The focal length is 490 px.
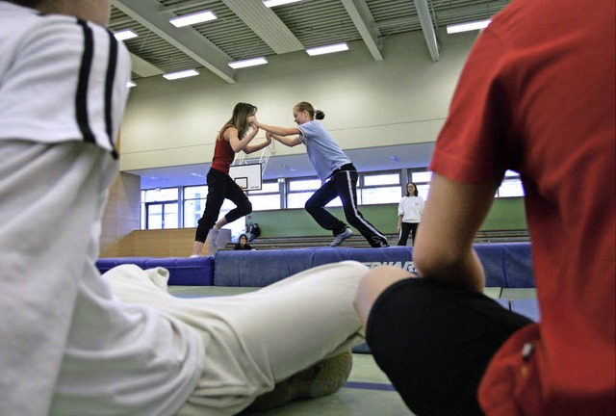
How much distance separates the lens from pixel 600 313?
1.71 feet

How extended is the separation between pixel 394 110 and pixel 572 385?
1119cm

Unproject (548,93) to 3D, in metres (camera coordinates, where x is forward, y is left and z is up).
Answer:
(0.53, -0.26, 0.12)

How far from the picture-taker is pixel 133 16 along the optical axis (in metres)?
9.11

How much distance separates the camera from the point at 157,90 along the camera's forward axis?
13383 millimetres

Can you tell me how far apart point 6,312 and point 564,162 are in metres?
0.64

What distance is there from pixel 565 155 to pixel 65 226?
0.59 meters

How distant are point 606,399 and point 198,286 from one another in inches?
172

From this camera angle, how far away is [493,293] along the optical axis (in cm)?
304

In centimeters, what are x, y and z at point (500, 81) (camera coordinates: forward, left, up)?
(56, -22, 14)

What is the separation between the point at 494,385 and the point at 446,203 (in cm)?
23

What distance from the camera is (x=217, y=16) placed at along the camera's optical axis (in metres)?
10.1

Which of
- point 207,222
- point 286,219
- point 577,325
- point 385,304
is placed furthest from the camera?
point 286,219

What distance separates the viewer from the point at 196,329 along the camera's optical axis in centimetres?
90

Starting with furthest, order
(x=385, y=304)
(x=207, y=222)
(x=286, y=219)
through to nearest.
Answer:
1. (x=286, y=219)
2. (x=207, y=222)
3. (x=385, y=304)

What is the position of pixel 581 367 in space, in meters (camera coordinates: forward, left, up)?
(0.51, -0.28, -0.17)

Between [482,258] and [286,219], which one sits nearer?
[482,258]

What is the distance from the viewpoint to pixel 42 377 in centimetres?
59

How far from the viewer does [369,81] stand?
37.9 ft

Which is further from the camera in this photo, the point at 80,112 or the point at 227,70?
the point at 227,70

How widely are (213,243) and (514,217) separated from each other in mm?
6942

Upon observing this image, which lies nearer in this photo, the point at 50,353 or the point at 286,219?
the point at 50,353

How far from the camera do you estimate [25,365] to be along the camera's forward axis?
0.58 meters
